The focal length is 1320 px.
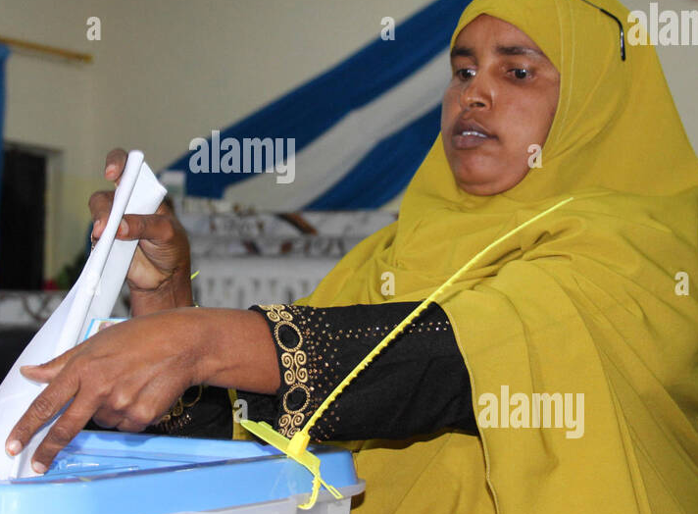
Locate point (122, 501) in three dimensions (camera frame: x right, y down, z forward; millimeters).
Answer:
(-114, 123, 665)

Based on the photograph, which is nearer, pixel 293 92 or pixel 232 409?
pixel 232 409

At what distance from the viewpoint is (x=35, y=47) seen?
23.7 ft

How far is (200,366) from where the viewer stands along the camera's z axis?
2.64 ft

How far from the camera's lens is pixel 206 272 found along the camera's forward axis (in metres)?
5.09

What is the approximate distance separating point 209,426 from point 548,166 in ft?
1.31

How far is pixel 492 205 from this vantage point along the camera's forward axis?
130 cm

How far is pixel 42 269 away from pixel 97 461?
657 centimetres

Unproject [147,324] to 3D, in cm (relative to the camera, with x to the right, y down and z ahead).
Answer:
(-12, 4, 77)

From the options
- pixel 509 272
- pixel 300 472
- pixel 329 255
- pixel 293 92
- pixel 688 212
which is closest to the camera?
pixel 300 472

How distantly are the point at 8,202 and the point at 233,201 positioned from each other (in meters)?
1.23

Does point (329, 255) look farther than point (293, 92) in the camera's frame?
No

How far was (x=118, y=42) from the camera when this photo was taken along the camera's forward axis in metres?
7.77

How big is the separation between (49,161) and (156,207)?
682 centimetres

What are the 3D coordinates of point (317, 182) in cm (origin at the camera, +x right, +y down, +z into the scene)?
(-17, -39, 702)

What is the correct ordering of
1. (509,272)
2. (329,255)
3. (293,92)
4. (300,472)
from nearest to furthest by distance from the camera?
(300,472)
(509,272)
(329,255)
(293,92)

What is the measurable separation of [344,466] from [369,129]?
20.0 ft

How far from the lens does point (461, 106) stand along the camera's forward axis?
50.3 inches

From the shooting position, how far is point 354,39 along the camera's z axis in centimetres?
726

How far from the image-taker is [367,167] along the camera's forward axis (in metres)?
6.86

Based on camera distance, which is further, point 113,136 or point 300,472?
point 113,136

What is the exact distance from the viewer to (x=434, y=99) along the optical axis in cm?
667

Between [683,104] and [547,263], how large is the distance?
5967 millimetres
